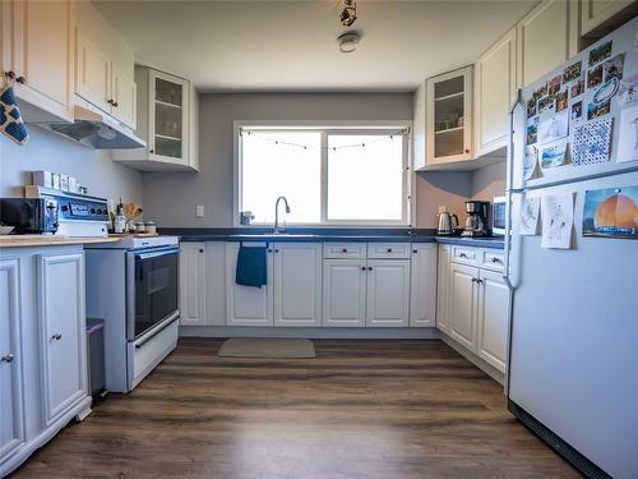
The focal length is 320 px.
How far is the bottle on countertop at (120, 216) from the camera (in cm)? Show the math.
Edge pixels: (120, 199), (120, 233)
Physical size ~ 27.9 cm
Size in the image = 233 - 199 = 34 px
Depth = focal length * physical size / size in the image = 320 * 27.9 / 34 = 262.6 cm
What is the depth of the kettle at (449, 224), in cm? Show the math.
Edge pixels: (447, 211), (447, 235)
Physical size ~ 23.2 cm
Size in the image = 235 - 211 = 24 px
Depth = focal length * physical size / size in the image = 320 * 23.2 / 24 = 309.3 cm
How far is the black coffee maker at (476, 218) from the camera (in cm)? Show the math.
Edge pixels: (476, 199), (476, 237)
Physical size ~ 32.2 cm
Size in the image = 237 - 199 = 38 px
Depth = focal length * physical size / size in the image = 320 * 32.2 / 38 = 271.2 cm
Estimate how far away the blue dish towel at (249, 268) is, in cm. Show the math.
Edge pixels: (251, 246), (251, 287)
Physical size ~ 36.3 cm
Size in the image = 287 - 246 = 41 px
Depth = focal length * physical size / size in the image = 320 * 36.3 / 41 = 283.3 cm
